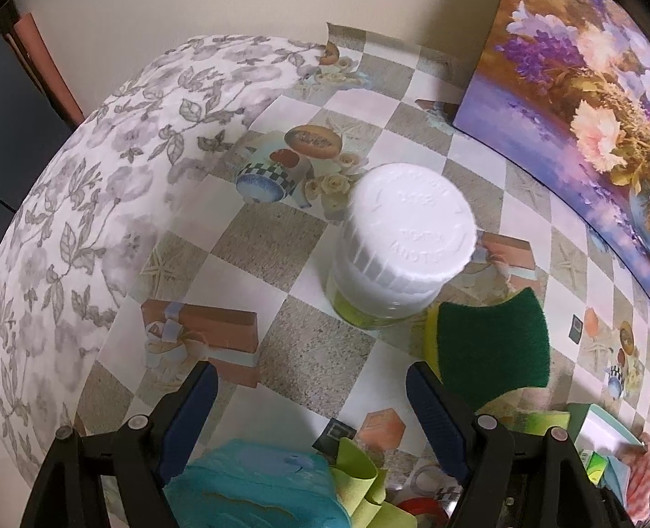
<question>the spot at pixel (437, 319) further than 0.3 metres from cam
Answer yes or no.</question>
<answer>no</answer>
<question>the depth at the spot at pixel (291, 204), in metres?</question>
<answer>0.214</answer>
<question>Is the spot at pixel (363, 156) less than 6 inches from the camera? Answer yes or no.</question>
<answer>no</answer>
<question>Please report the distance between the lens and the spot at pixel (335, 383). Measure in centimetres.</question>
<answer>16.9</answer>
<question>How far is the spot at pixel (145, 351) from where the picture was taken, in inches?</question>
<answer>6.6</answer>
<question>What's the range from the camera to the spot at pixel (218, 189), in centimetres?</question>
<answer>21.9</answer>
